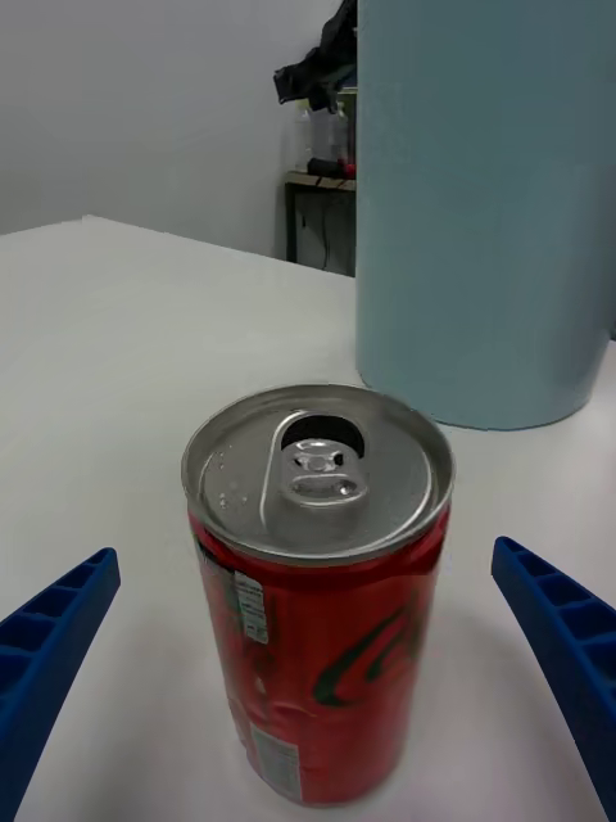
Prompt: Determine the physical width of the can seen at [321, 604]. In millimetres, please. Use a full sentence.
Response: The real-world width of the can seen at [321, 604] is close to 47 mm.

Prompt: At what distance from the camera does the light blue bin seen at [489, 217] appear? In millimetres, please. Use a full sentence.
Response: Relative to the camera, the light blue bin seen at [489, 217] sits at a depth of 215 mm.

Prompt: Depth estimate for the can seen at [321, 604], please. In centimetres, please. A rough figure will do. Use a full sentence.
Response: Relative to the camera, the can seen at [321, 604] sits at a depth of 8 cm.

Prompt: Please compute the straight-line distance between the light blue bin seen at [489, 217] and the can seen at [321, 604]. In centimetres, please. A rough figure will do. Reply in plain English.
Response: Straight-line distance, the light blue bin seen at [489, 217] to the can seen at [321, 604]: 19 cm.

